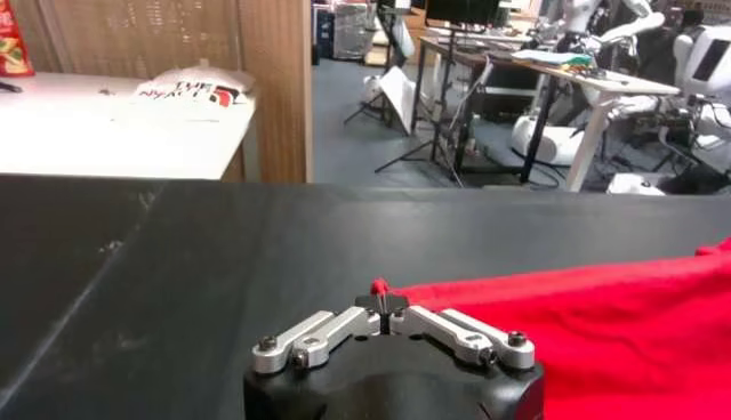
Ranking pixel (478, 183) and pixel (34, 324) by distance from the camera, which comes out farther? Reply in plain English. That's pixel (478, 183).
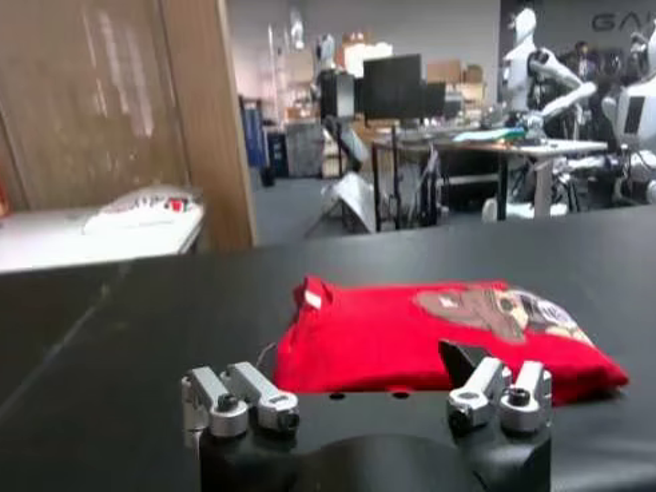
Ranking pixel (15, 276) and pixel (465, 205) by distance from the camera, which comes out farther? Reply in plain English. That's pixel (465, 205).
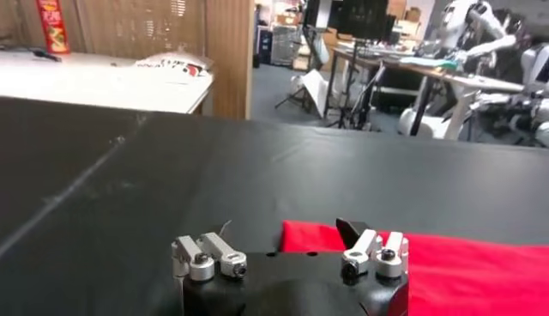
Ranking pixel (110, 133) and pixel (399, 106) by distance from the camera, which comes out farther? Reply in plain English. That's pixel (399, 106).
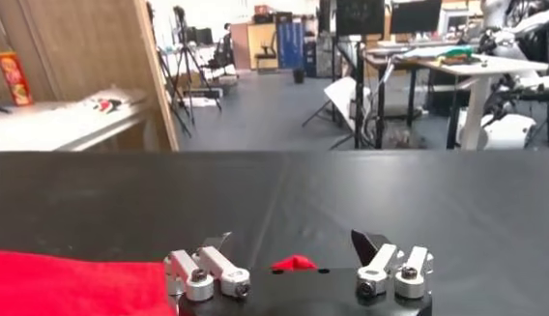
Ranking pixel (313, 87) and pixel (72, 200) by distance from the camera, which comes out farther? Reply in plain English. That's pixel (313, 87).
